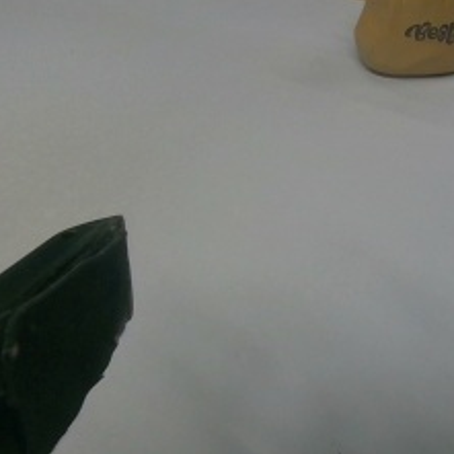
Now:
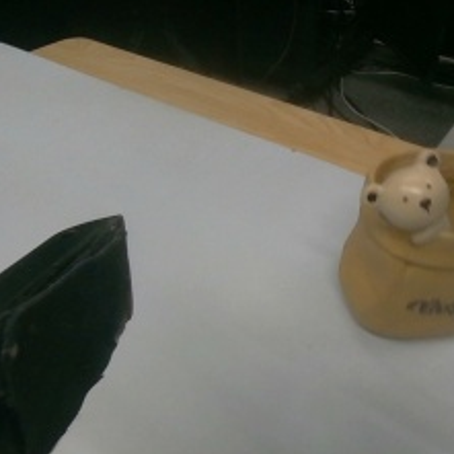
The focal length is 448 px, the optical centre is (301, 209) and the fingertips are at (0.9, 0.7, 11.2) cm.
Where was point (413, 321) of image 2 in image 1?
[411, 50]
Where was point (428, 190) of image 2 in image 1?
out of view
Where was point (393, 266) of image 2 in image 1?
out of view
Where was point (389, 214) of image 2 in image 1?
out of view
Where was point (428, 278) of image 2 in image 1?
[419, 0]
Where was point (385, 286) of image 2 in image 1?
[387, 18]
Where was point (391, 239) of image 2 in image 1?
out of view
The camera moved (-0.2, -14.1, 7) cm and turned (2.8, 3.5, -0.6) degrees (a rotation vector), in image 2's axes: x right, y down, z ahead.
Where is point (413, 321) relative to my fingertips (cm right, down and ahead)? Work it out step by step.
Match in image 1: (411, 50)
Lens distortion: small
Corrected for the turn = (411, 50) rotated by (-2.8, -3.5, 0.6) degrees = (382, 77)
Parallax in y = 77 - 321 = -244 px
Pixels from centre = 77 - 209 = -132 px
Depth = (focal length * move down - pixels from centre * move ahead) / parallax = (448 * (-14.1) - (-132) * 7) / (-244) = (-6316.8 - (-924)) / (-244) = -5392.8 / (-244) = 22.1 cm
Right of the camera = (x - centre x) * depth / focal length = (413 - 301) * 22.1 / 448 = 5.5 cm
Down from the camera = (y - centre y) * depth / focal length = (321 - 209) * 22.1 / 448 = 5.5 cm
From the fingertips = (right, down, depth) - fingertips = (5.5, 5.5, 22.1) - (0.9, 0.7, 11.2) = (4.6, 4.8, 10.9) cm
Would closing now pinch that exact spot? no
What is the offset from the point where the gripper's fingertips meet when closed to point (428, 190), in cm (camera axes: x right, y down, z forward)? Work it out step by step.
Match in image 1: out of view, so can't triangulate
Estimated depth ≈ 17.4 cm
Right of the camera = (x - centre x) * depth / focal length = (428 - 301) * 17.4 / 448 = 4.9 cm
Down from the camera = (y - centre y) * depth / focal length = (190 - 209) * 17.4 / 448 = -0.7 cm
From the fingertips = (right, down, depth) - fingertips = (4.9, -0.7, 17.4) - (0.9, 0.7, 11.2) = (4.0, -1.4, 6.2) cm
Would closing now pinch that exact spot? no
